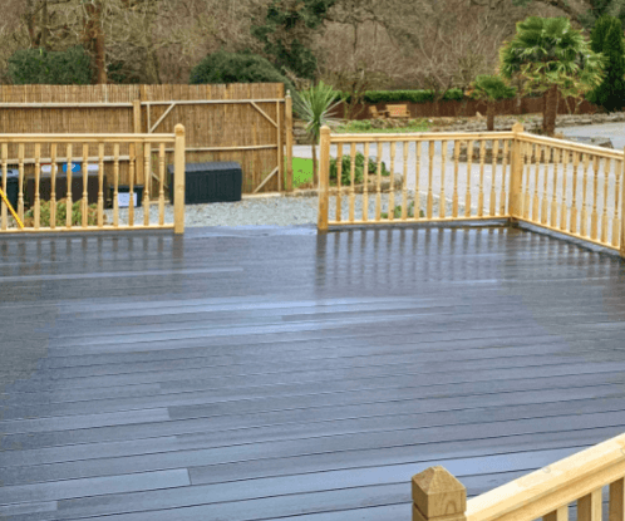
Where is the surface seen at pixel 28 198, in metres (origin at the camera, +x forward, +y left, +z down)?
(14.82, 4.27, -0.92)

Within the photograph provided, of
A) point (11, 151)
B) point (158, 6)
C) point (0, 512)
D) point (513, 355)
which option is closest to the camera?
point (0, 512)

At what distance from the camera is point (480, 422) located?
3.96 metres

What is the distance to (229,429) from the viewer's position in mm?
3894

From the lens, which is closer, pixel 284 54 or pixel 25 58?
pixel 25 58

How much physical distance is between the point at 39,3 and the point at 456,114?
14420 mm

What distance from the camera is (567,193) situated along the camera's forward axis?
17511mm

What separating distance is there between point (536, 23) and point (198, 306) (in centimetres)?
1708

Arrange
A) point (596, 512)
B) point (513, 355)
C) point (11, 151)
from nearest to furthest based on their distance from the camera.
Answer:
point (596, 512) < point (513, 355) < point (11, 151)

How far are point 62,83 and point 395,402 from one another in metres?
15.4

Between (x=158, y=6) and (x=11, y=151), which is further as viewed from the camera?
(x=158, y=6)

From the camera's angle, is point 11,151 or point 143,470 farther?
point 11,151

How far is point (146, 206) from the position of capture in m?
7.41

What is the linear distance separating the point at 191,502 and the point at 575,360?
87.9 inches

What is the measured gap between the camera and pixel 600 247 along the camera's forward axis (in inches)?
285

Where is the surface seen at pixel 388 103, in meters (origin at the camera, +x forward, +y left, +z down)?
(28.83, -2.23, -4.62)

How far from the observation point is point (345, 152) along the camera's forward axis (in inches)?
813

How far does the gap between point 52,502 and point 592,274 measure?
4.28 m

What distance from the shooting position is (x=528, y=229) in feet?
26.1

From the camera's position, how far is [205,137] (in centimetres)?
1639

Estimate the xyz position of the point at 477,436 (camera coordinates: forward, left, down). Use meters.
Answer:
(3.82, -0.64, 0.68)

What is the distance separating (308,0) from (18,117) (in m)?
10.6

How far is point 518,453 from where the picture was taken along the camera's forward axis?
3.65 metres
